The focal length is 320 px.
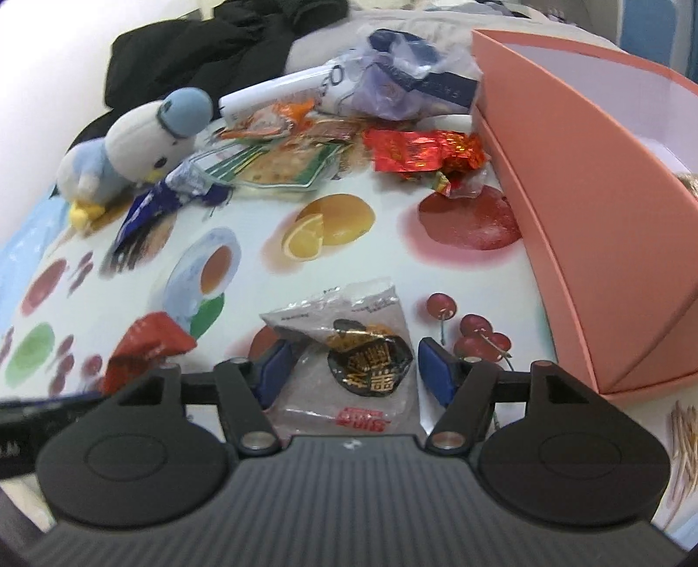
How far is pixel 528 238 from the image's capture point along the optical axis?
0.632 feet

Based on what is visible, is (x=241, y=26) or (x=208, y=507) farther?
(x=241, y=26)

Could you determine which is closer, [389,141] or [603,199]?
[603,199]

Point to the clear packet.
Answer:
[349,349]

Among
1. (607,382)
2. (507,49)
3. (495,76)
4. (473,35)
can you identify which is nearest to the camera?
(607,382)

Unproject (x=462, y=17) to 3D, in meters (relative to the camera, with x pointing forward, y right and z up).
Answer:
(0.593, 0.276, 0.633)

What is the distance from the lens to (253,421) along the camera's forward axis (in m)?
0.063

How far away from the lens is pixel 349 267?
0.219 metres

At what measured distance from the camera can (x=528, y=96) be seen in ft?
0.516

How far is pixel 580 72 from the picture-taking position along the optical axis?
252 mm

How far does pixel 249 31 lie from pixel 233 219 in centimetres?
51.8

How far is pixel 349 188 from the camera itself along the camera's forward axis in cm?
28.2

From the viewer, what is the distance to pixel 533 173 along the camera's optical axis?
174 mm

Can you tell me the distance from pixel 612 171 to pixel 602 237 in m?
0.029

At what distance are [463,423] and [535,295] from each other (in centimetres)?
14.7

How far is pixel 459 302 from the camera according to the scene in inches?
7.28

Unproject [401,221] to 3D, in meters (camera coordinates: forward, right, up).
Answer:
(0.242, 0.037, 0.037)

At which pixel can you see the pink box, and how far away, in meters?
(580, 209), 0.120 meters

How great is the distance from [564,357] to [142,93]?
2.361ft
